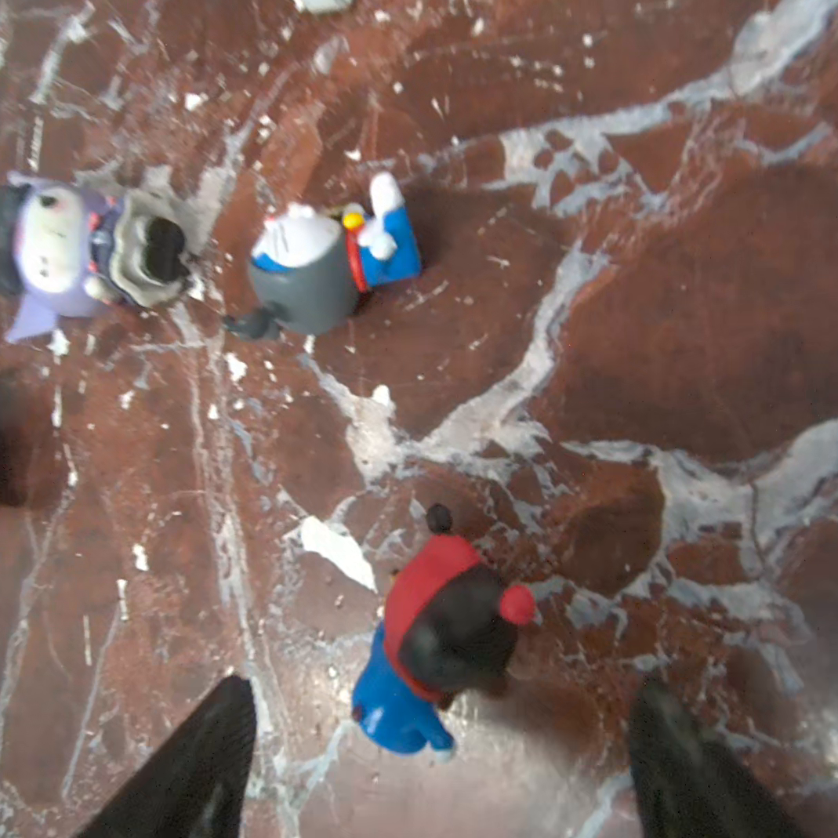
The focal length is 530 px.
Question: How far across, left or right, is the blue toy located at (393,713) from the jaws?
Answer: Left 0.7 centimetres.

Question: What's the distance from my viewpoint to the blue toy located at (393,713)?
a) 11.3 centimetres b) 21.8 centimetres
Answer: a)

